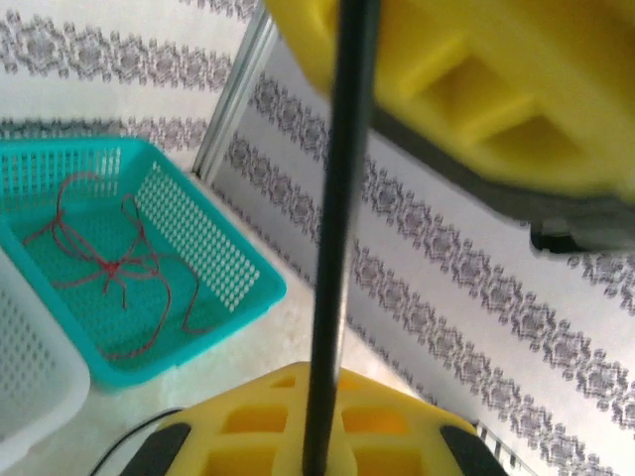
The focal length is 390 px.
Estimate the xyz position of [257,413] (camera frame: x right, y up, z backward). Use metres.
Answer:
(-0.010, -0.032, -0.072)

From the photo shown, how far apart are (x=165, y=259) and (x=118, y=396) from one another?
8.55 inches

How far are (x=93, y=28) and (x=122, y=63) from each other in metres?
0.065

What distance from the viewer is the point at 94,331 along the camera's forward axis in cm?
45.4

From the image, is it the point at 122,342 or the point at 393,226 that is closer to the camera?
the point at 122,342

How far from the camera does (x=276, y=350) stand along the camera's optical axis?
0.575 meters

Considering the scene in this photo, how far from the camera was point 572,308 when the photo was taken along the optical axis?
21.99 inches

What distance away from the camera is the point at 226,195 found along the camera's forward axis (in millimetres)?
855

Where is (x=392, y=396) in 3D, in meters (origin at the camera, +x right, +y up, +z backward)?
(0.015, -0.029, -0.074)

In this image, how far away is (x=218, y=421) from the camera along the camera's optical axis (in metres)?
0.065

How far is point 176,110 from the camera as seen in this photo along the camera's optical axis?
696 millimetres

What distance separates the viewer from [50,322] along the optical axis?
0.334 m

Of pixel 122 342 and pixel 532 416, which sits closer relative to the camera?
pixel 122 342

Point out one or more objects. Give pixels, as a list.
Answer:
- red cable (110, 263)
- black cable (335, 197)

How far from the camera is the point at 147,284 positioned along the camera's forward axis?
540mm

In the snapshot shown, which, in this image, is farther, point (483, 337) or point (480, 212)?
point (483, 337)

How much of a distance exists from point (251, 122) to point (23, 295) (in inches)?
20.89

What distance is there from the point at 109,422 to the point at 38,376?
9.9 cm
